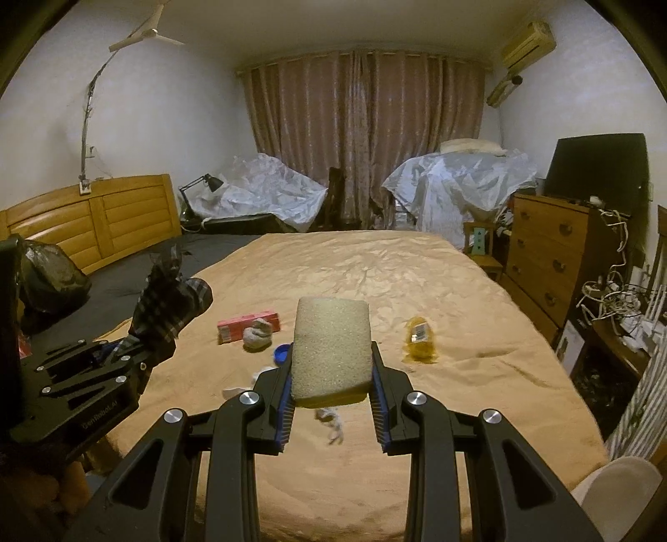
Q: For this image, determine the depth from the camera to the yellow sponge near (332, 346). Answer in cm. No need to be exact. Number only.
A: 10
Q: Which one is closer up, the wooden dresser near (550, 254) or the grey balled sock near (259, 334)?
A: grey balled sock
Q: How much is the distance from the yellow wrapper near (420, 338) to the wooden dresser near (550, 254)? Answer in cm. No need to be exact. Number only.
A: 117
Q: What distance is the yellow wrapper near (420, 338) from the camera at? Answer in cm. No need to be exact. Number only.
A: 41
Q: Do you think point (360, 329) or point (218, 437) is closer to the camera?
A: point (218, 437)
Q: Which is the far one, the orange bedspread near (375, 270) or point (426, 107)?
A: point (426, 107)
